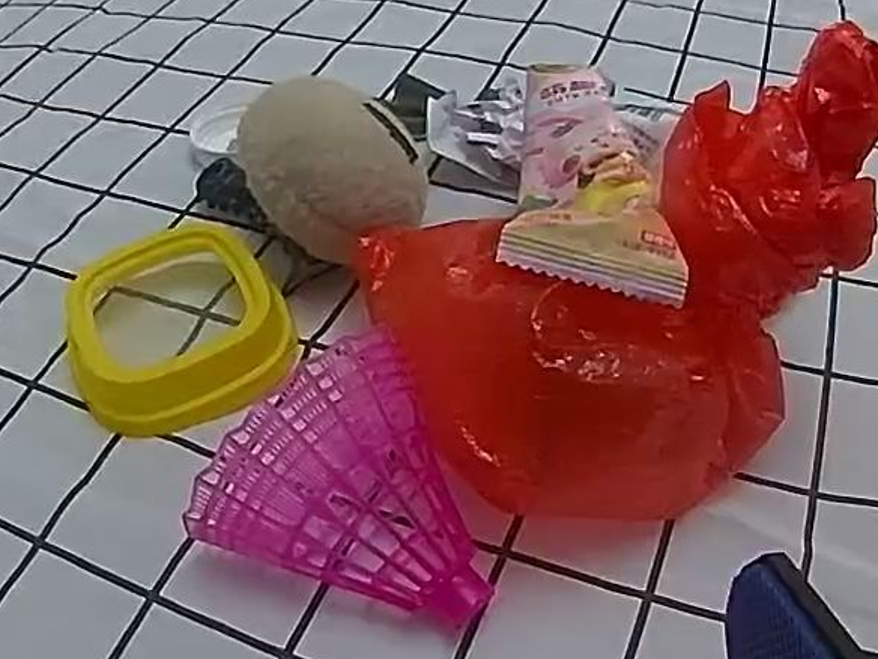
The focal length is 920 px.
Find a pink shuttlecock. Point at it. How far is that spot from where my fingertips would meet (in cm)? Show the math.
Where the fingertips would meet: at (356, 540), depth ≈ 13.1 cm
Pink shuttlecock: at (328, 485), depth ≈ 21.1 cm
Ahead = object depth − fingertip depth = 21.1 − 13.1 = 8.0 cm
Right of the fingertips ≈ -0.7 cm
Down from the fingertips ≈ 0.8 cm
Distance = √(ahead² + right² + down²) = √(8.0² + (-0.7)² + 0.8²) = 8.1 cm
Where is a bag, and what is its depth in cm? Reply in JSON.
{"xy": [563, 396], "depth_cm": 19.6}
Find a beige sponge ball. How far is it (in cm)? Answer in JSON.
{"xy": [328, 166], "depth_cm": 27.3}
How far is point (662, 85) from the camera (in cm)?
39.3
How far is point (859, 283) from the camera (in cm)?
29.0
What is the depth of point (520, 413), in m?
0.199
